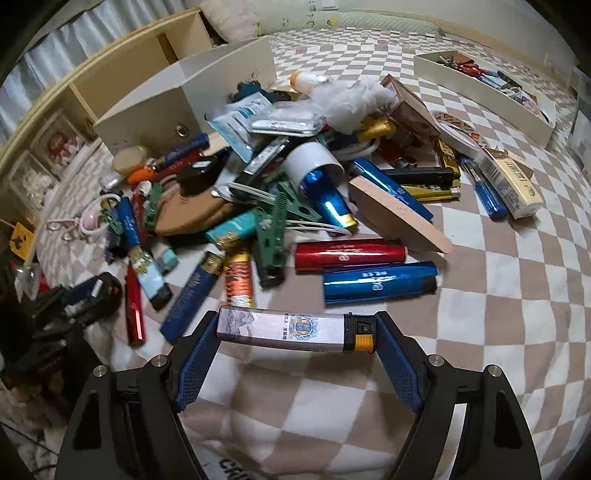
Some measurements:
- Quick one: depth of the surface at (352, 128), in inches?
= 6.9
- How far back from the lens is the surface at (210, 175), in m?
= 0.202
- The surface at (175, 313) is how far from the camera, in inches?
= 6.2
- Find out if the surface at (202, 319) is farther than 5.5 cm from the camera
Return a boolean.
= true
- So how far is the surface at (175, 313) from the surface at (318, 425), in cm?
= 13.2
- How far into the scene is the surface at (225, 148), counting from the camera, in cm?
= 22.2
